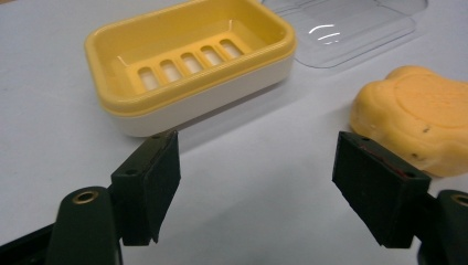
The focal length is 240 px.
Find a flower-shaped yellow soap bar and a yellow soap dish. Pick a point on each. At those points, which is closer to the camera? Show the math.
Flower-shaped yellow soap bar: at (410, 109), depth ≈ 11.5 cm
Yellow soap dish: at (181, 59), depth ≈ 18.9 cm
Comparison: 11.5 < 18.9
Closer: flower-shaped yellow soap bar
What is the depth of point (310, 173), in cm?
13.5
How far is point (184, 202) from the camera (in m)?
0.13
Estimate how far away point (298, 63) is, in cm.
19.4
